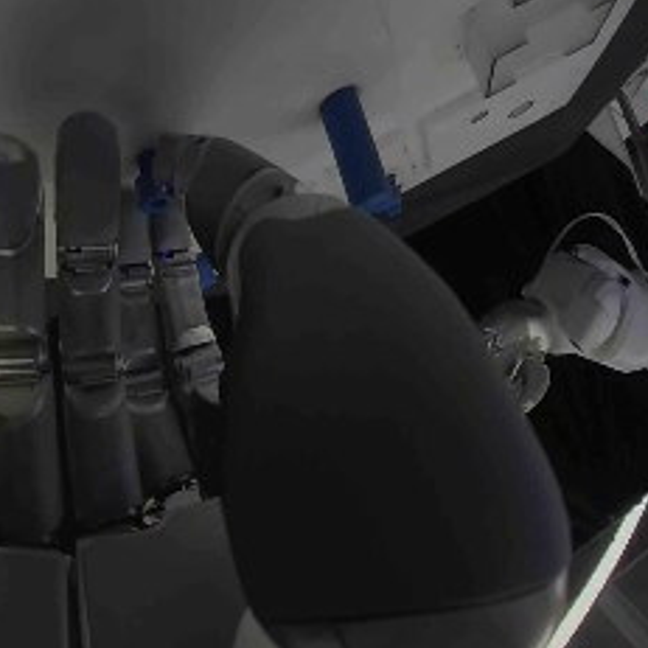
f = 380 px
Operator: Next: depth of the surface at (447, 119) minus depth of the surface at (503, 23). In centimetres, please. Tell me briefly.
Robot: Around 10.2 cm deeper.
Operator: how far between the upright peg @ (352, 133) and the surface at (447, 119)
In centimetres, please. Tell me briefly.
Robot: Around 12.7 cm.
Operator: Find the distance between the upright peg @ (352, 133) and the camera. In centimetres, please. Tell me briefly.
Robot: Somewhere near 12.7 cm.
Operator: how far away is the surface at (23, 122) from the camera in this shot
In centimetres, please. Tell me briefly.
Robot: Somewhere near 7.4 cm.
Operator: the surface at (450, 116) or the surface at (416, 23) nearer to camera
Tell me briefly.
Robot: The surface at (416, 23) is the nearer one.
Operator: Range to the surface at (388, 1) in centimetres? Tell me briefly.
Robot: 10.0 cm, roughly.
